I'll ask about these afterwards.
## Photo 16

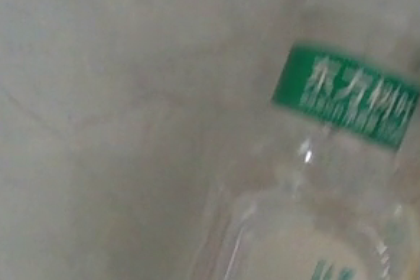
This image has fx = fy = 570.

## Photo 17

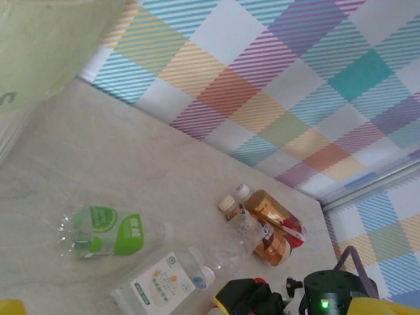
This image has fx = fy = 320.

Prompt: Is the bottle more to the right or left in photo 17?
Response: left

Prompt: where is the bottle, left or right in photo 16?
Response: right

